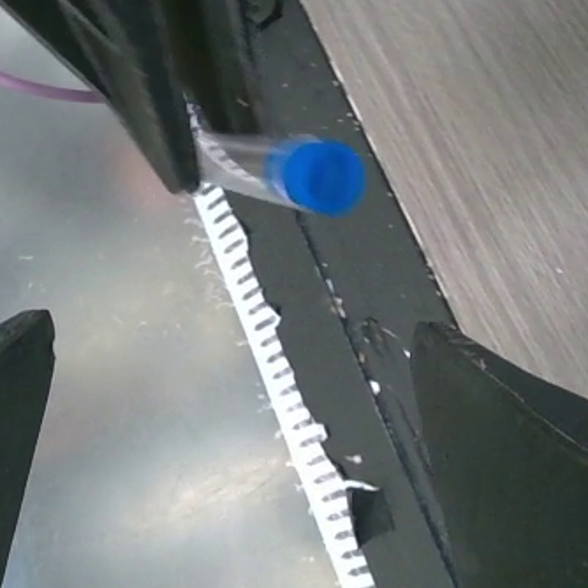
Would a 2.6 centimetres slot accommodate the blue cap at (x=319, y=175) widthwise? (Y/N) Y
